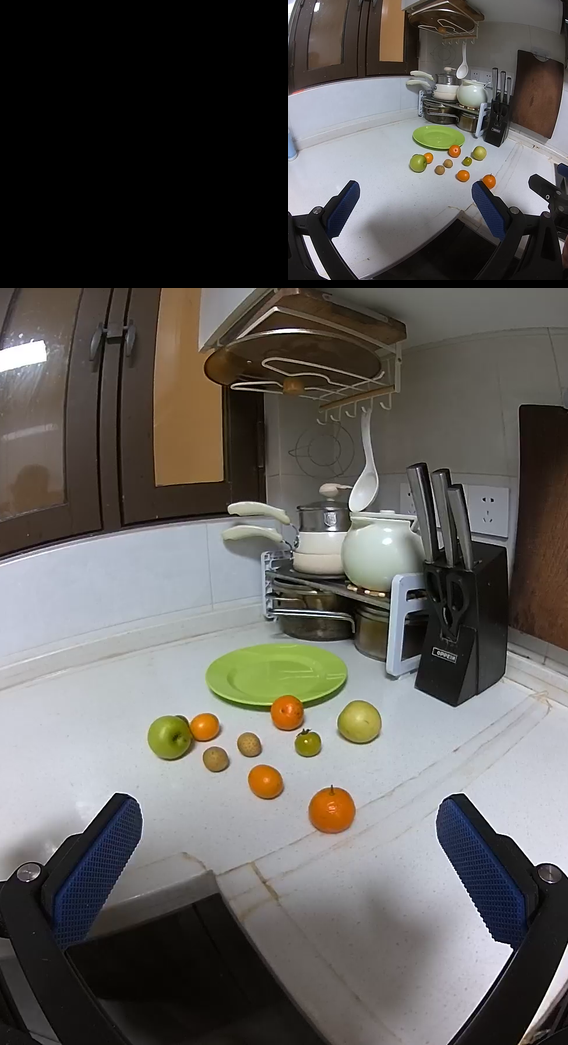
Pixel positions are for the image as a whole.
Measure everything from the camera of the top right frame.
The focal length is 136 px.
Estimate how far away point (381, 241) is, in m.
0.199
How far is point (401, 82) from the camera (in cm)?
69.8
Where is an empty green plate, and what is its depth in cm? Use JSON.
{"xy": [438, 137], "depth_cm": 58.8}
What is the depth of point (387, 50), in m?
0.635
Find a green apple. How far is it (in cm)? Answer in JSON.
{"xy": [418, 162], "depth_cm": 36.9}
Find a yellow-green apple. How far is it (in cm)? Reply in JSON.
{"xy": [479, 153], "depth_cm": 42.4}
